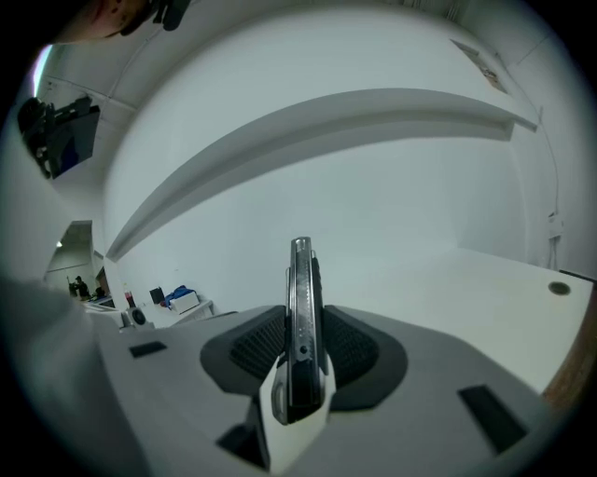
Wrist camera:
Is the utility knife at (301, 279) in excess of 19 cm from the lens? no
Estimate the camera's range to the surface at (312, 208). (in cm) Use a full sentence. In this image, the depth of the surface at (312, 208) is roughly 57.5 cm.
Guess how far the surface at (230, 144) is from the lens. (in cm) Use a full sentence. The z-distance from the camera to the surface at (230, 144) is 51.8 cm.
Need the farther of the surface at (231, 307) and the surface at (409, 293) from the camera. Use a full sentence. Of the surface at (231, 307) and the surface at (409, 293), the more distant from the viewpoint is the surface at (231, 307).
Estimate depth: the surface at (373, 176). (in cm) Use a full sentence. The surface at (373, 176) has a depth from the camera of 52.1 cm.
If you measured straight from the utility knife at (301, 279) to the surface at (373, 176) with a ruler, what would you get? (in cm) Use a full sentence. Measured point to point, the utility knife at (301, 279) and the surface at (373, 176) are 58.1 cm apart.
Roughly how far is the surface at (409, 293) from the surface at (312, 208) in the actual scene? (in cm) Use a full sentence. A string stretched from the surface at (409, 293) to the surface at (312, 208) would measure 58.2 cm.
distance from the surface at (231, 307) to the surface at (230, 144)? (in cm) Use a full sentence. A straight line from the surface at (231, 307) to the surface at (230, 144) would be 82.2 cm long.
